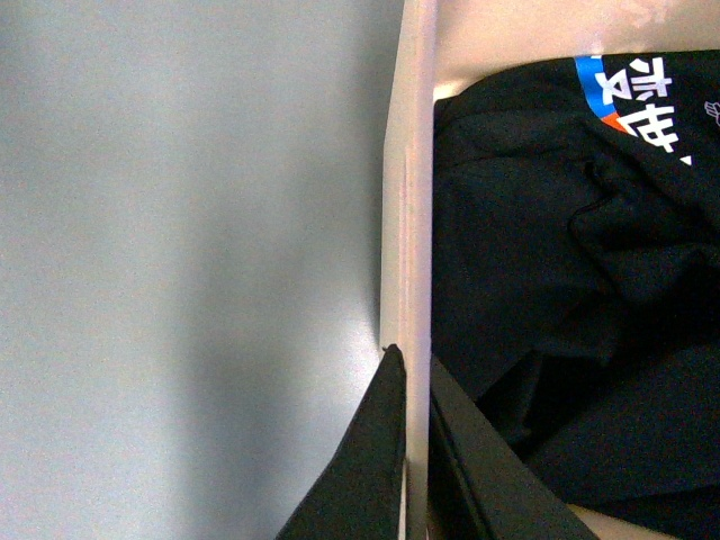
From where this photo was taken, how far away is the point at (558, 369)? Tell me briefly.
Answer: Looks like 232 millimeters.
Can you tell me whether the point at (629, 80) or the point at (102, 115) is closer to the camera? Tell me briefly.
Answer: The point at (629, 80) sits closer.
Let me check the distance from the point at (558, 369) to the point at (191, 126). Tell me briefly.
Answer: Somewhere around 258 millimeters.
